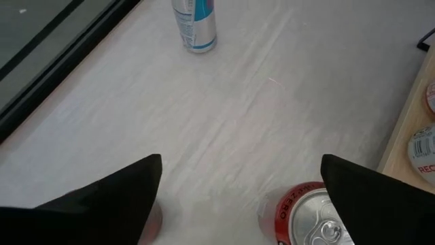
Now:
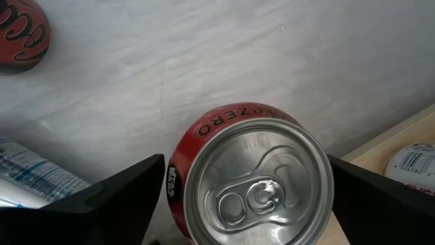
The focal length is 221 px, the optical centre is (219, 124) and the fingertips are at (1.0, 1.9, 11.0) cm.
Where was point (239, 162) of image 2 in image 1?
[308, 221]
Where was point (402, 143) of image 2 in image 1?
[407, 137]
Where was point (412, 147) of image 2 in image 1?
[413, 137]
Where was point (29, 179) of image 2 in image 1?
out of view
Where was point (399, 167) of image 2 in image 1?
[416, 156]
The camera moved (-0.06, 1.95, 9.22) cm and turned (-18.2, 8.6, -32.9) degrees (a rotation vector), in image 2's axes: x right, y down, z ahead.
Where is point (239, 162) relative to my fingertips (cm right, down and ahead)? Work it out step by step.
Match in image 1: (308, 221)
Lens distortion: small
Corrected for the turn = (308, 221) rotated by (18.2, -8.6, 32.9) degrees = (227, 166)
Parallax in x = 227 - 239 = -12 px
Pixels from centre = 227 - 219 = 8 px
Depth = (focal length * move right - pixels from centre * move ahead) / parallax = (221 * (-0.06) - 8 * 9.22) / (-12) = (-13.26 - 73.76) / (-12) = -87.02 / (-12) = 7.3 cm
Right of the camera = (x - centre x) * depth / focal length = (239 - 219) * 7.3 / 221 = 0.7 cm
Down from the camera = (y - centre y) * depth / focal length = (162 - 124) * 7.3 / 221 = 1.3 cm
Offset = (right, down, depth) - fingertips = (0.7, 1.3, 7.3) - (1.0, 1.9, 11.0) = (-0.3, -0.6, -3.7) cm
Between the fingers? no
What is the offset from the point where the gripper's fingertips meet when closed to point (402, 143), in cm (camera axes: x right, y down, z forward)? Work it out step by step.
Match in image 1: (407, 137)
Lens distortion: small
Corrected for the turn = (407, 137) rotated by (18.2, -8.6, 32.9) degrees = (339, 152)
Parallax in x = 339 - 402 = -63 px
Pixels from centre = 339 - 219 = 120 px
Depth = (focal length * move right - pixels from centre * move ahead) / parallax = (221 * (-0.06) - 120 * 9.22) / (-63) = (-13.26 - 1106.4) / (-63) = -1119.66 / (-63) = 17.8 cm
Right of the camera ~ 15.0 cm
Down from the camera ~ 1.6 cm
Offset = (right, down, depth) - fingertips = (15.0, 1.6, 17.8) - (1.0, 1.9, 11.0) = (14.0, -0.3, 6.8) cm
Between the fingers? no
